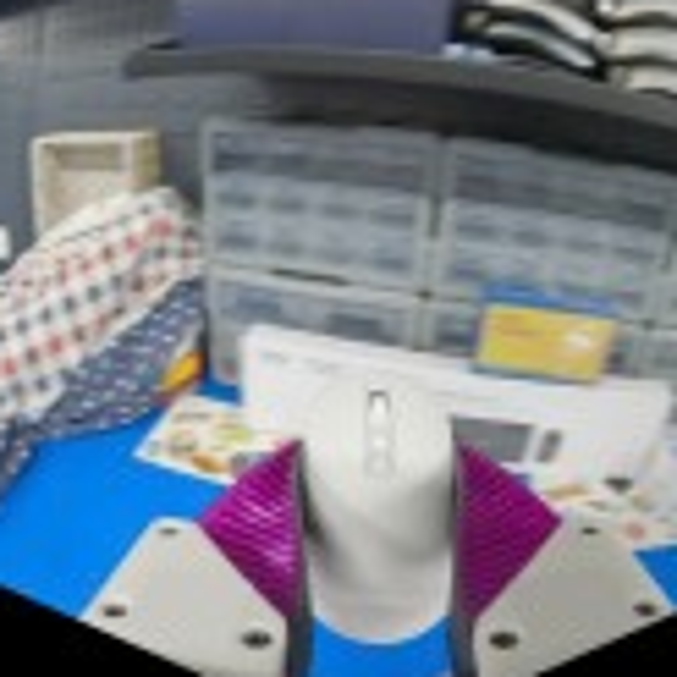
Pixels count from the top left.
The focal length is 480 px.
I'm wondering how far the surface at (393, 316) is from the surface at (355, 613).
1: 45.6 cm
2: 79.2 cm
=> 1
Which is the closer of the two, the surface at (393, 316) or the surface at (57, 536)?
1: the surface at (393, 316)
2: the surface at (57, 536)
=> 2
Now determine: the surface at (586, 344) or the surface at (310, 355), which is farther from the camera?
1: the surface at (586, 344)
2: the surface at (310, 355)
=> 2
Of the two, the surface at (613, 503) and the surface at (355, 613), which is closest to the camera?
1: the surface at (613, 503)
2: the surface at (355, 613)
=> 2
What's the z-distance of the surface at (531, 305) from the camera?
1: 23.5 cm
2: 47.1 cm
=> 2
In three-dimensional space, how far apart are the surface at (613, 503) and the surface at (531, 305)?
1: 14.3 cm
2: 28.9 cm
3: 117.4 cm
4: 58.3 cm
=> 2
